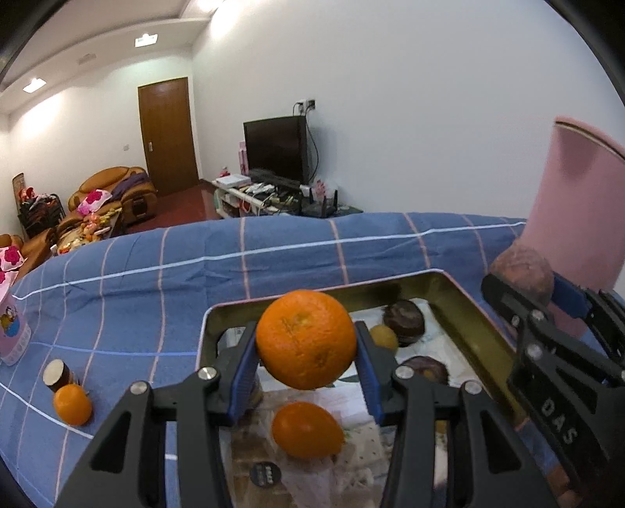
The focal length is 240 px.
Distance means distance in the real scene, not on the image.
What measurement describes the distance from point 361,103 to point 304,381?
132.0 cm

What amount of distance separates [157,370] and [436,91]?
3.880ft

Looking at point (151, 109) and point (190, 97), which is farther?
point (190, 97)

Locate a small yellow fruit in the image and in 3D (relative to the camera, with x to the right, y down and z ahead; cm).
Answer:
[384,337], at (5.6, 5.0, 16.0)

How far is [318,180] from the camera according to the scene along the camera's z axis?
4.564 ft

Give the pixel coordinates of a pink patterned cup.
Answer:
[12,332]

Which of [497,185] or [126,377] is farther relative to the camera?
[497,185]

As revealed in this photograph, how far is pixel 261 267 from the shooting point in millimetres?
214

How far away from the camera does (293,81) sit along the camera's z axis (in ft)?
4.264

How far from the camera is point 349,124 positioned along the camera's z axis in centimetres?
113.7

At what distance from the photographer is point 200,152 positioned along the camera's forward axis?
11.546 feet

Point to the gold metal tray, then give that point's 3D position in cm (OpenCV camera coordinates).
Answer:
(481, 313), at (13.0, 3.4, 14.1)

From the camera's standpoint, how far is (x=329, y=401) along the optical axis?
14.4 centimetres

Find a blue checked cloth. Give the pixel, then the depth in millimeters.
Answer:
(156,274), 207 millimeters

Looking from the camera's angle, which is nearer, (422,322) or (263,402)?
(263,402)

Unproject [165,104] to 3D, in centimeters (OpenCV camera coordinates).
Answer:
(-233.4, -270.6, 279.4)

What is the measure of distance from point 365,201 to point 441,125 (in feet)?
2.021

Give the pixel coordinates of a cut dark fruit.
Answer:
(59, 374)

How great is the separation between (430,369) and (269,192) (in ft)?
5.059

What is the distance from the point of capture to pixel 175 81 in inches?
104.94

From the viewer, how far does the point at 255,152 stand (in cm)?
172.6

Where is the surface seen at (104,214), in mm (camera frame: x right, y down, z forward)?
(-1941, -509, 1653)
